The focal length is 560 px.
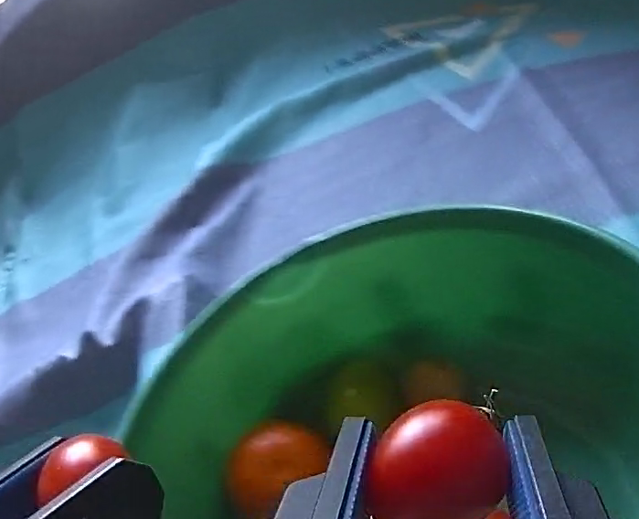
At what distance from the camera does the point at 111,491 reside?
10.9cm

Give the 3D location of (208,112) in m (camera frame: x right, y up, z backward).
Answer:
(-0.107, 0.135, -0.510)

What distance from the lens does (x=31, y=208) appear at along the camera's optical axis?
537 millimetres

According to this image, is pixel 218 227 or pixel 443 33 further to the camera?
pixel 443 33

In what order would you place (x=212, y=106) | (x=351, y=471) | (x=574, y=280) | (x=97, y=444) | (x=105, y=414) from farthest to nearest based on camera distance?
(x=212, y=106) → (x=105, y=414) → (x=574, y=280) → (x=97, y=444) → (x=351, y=471)

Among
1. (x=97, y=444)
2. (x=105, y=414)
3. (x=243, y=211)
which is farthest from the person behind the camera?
(x=243, y=211)

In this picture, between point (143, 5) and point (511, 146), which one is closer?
point (511, 146)

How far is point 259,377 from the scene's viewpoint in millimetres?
230

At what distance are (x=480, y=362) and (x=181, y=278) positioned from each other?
0.566ft

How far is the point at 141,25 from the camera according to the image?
538mm

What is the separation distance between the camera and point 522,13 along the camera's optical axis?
0.431 metres

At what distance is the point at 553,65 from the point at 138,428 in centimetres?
35.4

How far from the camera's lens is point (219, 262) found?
343 millimetres

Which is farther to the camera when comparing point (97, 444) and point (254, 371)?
point (254, 371)

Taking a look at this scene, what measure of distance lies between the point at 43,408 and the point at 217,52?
0.367 m

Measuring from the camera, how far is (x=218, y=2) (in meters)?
0.530

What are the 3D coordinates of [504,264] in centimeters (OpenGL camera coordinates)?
(6.7, -0.2, -19.7)

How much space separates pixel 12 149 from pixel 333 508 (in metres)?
0.607

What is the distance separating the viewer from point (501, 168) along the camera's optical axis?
0.312 m

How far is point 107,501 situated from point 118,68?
52.7 centimetres

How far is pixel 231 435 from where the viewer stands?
0.226m

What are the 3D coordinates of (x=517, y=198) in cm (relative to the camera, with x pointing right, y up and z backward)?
(10.6, 3.4, -29.1)

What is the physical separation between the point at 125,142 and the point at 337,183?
26.0 cm
